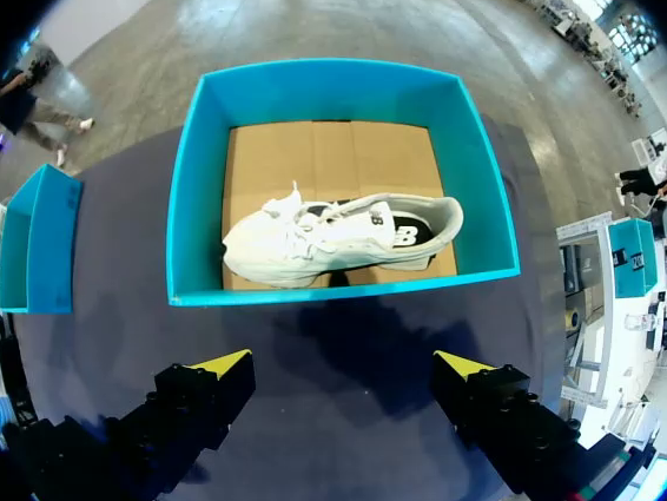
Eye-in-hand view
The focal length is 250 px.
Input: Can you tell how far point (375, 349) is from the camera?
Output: 332 mm
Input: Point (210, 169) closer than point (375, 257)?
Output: no
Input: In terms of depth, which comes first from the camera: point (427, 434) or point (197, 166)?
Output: point (197, 166)
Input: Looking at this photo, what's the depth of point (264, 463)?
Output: 283 mm
